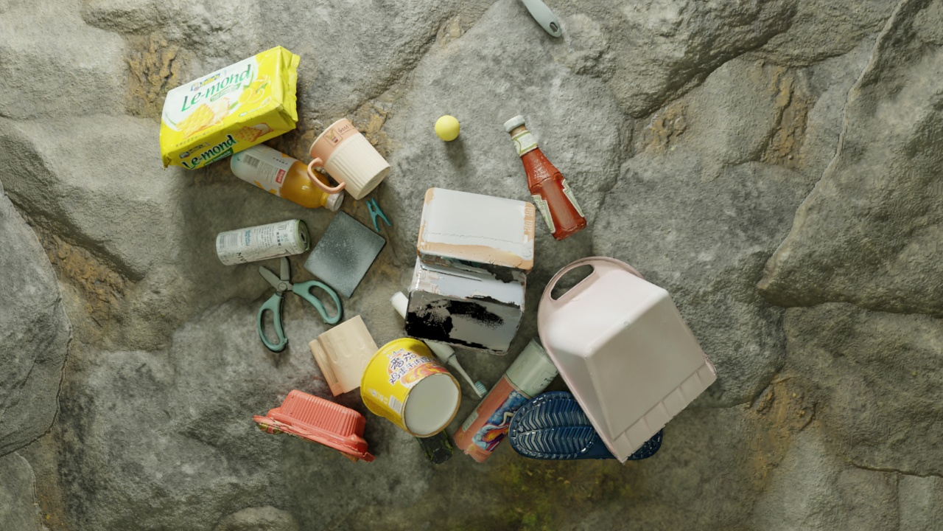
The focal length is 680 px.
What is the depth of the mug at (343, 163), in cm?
108.5
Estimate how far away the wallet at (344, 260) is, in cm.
114.1
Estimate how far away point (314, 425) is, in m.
1.067
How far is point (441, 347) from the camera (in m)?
1.098
